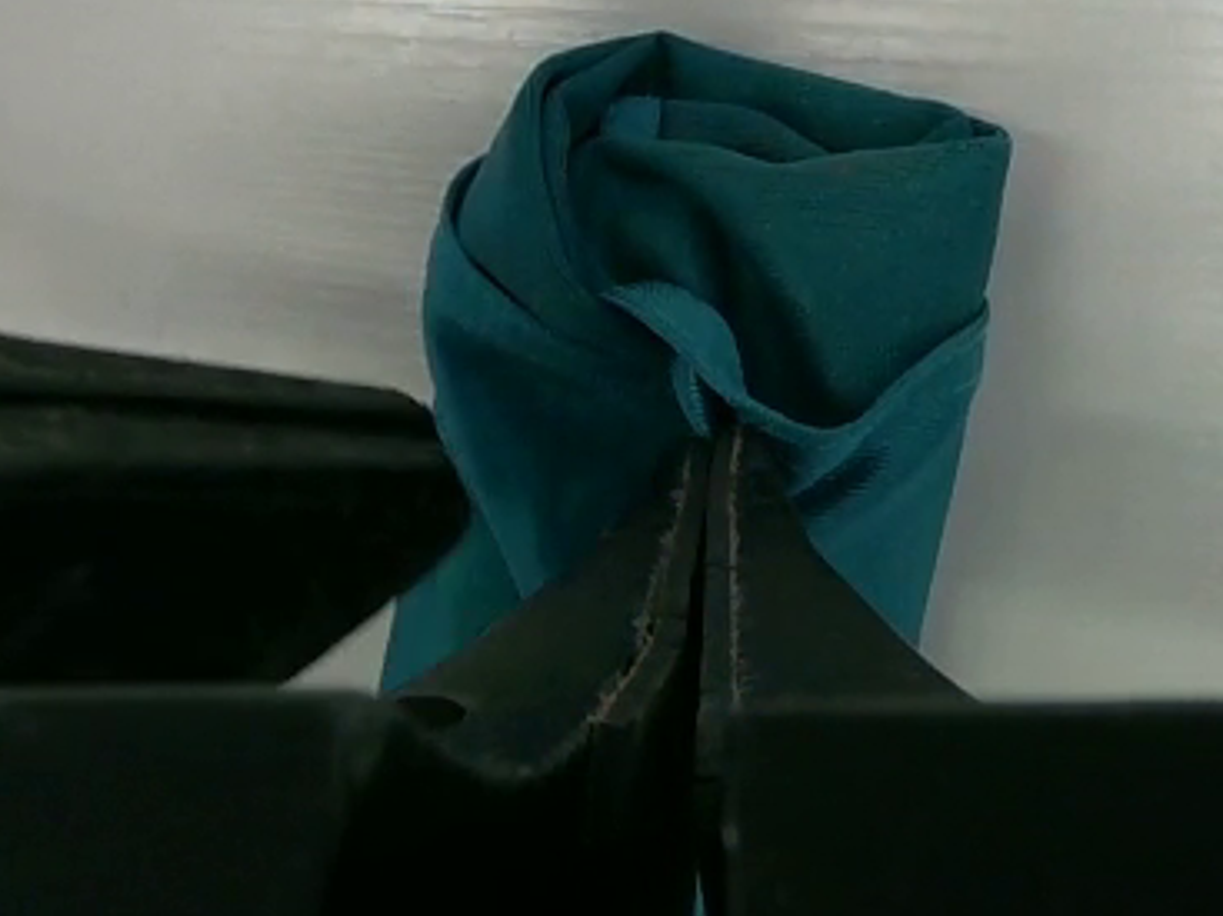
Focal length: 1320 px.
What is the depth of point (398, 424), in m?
0.13
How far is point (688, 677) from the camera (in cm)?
8.4
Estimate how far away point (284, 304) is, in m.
0.21
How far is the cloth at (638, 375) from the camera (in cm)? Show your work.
Physical size: about 6.5 cm
Opposite edges: (428, 348), (963, 418)
Size in pixels = sqrt((963 - 428)^2 + (418 - 348)^2) = 540 px
Depth = focal length * physical size / size in pixels = 1320 * 6.5 / 540 = 15.9 cm
